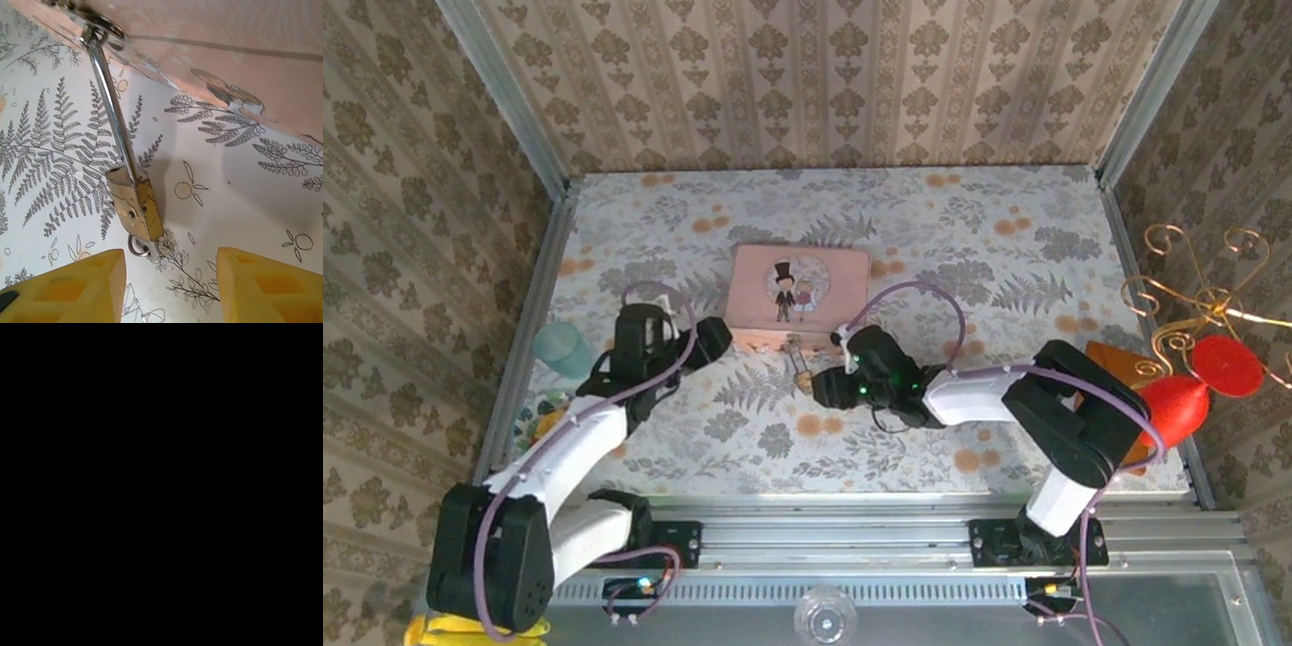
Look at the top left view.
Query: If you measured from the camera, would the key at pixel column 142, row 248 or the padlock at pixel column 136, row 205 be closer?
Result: the padlock
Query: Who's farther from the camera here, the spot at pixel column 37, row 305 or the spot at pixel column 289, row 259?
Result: the spot at pixel column 289, row 259
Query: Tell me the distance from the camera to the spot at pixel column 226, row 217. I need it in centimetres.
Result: 10.8cm
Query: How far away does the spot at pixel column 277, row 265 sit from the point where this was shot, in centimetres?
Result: 7.4cm
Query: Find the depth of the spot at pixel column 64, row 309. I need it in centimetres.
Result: 5.9cm
